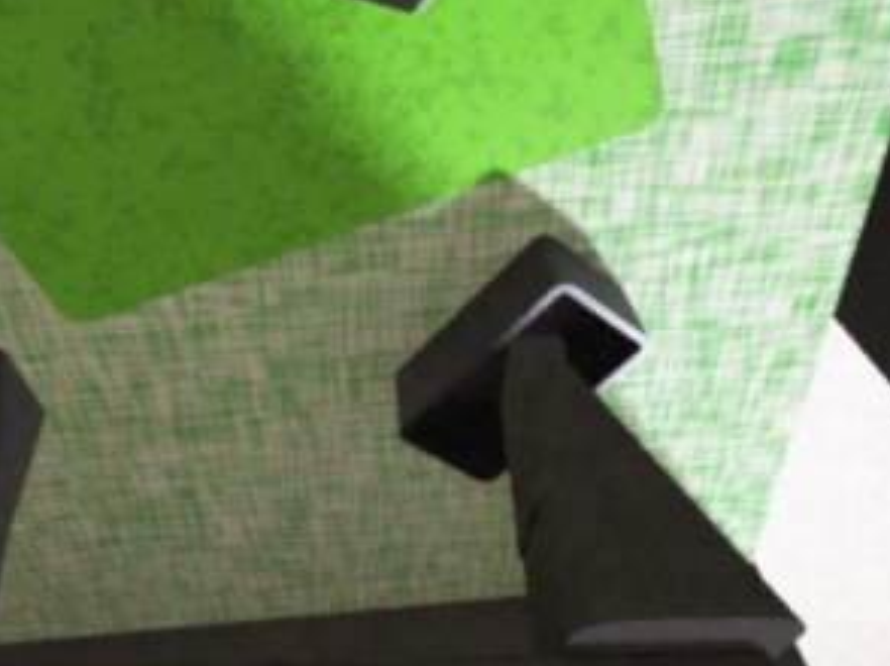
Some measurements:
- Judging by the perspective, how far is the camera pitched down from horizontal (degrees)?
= 50
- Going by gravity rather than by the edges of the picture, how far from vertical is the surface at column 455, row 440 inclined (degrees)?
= 1
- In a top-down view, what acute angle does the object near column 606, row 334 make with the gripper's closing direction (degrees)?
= 50
